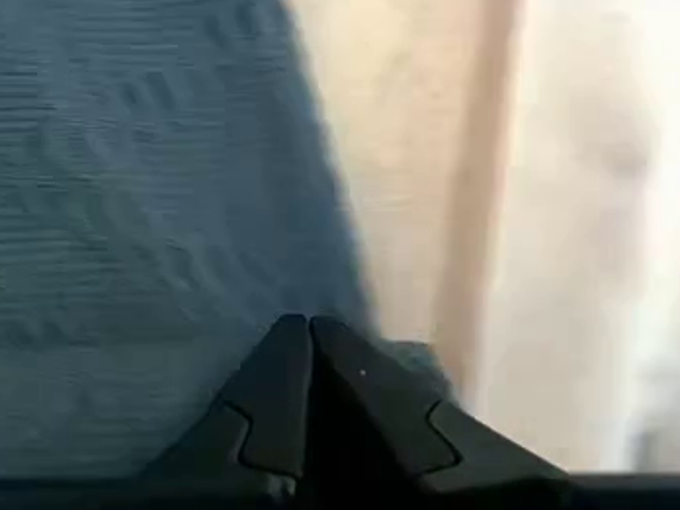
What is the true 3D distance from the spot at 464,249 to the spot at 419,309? 17mm
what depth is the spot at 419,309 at 134mm
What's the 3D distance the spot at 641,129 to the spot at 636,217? 21mm
